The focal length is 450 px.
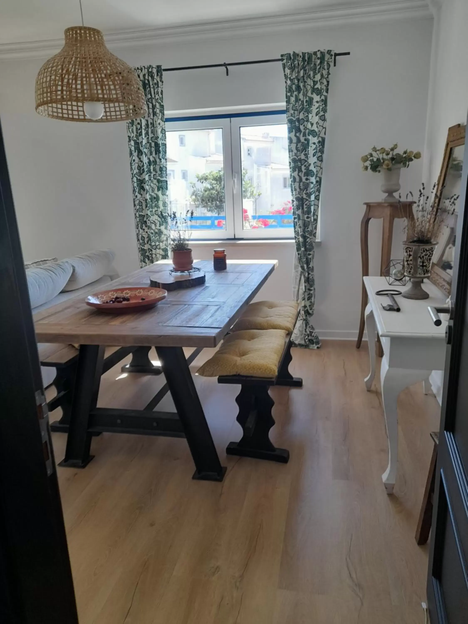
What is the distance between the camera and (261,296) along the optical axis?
4.11 metres

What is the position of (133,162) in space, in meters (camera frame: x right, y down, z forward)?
(-0.86, -1.28, 3.81)

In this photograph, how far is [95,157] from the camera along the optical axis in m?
4.07

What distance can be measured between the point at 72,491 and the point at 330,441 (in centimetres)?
128

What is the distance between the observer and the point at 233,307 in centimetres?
212

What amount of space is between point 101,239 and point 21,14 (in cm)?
180

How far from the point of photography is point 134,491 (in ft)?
6.58

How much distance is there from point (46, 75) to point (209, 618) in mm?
2210

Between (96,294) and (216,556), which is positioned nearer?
(216,556)

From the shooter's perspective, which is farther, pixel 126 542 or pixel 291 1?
pixel 291 1

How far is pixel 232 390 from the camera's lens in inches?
119

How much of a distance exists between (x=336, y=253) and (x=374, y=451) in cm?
200

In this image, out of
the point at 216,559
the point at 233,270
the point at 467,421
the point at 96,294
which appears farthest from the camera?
the point at 233,270

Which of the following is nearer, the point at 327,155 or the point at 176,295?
the point at 176,295

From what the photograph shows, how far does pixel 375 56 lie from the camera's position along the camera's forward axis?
3.41 m

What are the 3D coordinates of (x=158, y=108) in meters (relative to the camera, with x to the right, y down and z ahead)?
(-0.63, -1.69, 3.71)

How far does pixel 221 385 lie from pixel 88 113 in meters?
1.86

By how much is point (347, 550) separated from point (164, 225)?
3.03m

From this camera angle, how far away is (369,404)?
2729 mm

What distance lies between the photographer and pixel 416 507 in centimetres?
183

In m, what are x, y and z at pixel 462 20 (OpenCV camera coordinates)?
(1.28, -1.64, 2.52)

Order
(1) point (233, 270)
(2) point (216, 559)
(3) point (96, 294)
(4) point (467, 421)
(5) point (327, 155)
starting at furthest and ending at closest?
(5) point (327, 155)
(1) point (233, 270)
(3) point (96, 294)
(2) point (216, 559)
(4) point (467, 421)

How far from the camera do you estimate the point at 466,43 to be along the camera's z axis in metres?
2.43
